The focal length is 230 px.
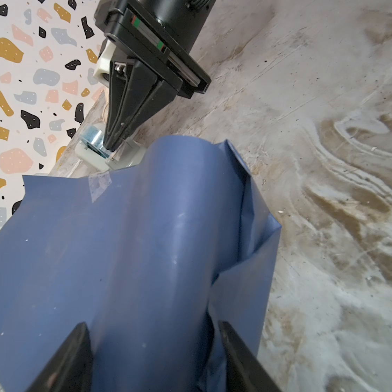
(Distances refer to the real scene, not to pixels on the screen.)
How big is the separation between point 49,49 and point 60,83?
0.068 metres

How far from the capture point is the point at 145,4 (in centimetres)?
19.1

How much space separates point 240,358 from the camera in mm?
74

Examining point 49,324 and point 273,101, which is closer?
point 49,324

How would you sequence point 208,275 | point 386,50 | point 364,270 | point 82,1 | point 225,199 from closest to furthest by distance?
point 208,275 → point 225,199 → point 364,270 → point 386,50 → point 82,1

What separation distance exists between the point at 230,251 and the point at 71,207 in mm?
119

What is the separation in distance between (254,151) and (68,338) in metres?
0.183

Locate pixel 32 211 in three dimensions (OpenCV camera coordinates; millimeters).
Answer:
(-142, 13, 181)

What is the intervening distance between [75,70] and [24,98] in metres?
0.145

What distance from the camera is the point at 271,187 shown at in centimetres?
18.3

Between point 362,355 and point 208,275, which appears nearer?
point 208,275

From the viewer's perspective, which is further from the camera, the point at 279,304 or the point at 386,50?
the point at 386,50

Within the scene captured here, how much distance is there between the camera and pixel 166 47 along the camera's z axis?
188 millimetres

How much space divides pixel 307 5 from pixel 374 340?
1.005ft

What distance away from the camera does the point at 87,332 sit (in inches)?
3.29

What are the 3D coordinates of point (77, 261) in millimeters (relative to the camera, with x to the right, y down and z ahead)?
(-69, 35, 125)

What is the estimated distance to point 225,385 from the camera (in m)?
0.079

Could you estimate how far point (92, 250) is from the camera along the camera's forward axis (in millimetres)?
123

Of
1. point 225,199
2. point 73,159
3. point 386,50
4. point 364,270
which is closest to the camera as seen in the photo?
point 225,199

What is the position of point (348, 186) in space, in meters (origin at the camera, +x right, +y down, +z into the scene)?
(0.089, -0.005, 0.159)

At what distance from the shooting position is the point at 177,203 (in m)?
0.089

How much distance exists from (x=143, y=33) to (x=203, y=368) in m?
0.196

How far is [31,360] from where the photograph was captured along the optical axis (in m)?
0.101
